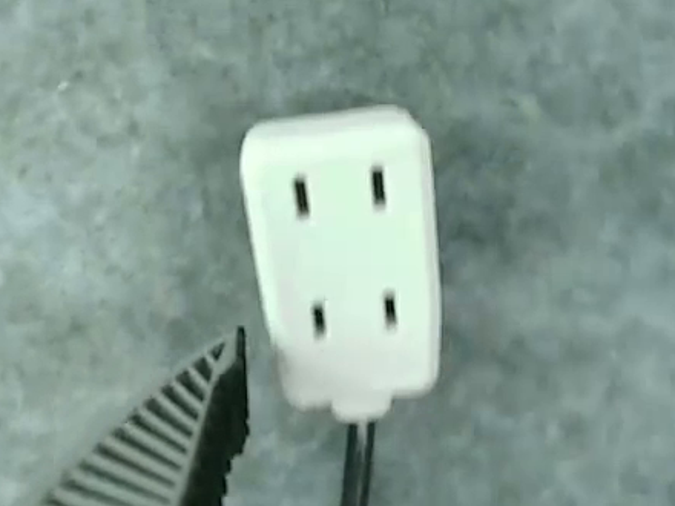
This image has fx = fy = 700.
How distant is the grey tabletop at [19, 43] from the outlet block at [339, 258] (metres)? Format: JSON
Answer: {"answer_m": 0.058}
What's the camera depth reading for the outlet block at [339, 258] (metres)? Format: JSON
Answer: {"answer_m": 0.103}
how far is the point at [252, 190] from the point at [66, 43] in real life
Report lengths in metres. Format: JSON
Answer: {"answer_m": 0.037}
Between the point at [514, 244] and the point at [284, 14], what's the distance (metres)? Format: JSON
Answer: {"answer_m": 0.056}
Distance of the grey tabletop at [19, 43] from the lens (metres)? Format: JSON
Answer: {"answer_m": 0.103}
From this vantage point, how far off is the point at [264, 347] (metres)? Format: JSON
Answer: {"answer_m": 0.125}
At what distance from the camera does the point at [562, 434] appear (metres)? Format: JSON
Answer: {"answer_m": 0.139}
